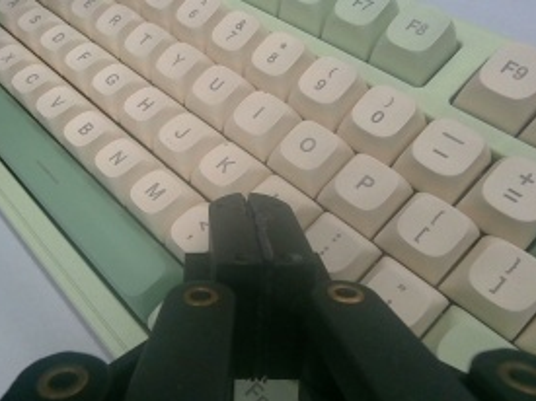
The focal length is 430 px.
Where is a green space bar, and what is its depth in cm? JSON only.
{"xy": [131, 259], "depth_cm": 11.6}
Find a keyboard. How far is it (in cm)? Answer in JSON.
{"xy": [435, 141], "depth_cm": 10.5}
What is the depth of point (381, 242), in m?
0.10
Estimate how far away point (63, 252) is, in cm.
12.6
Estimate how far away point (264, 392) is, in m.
0.09
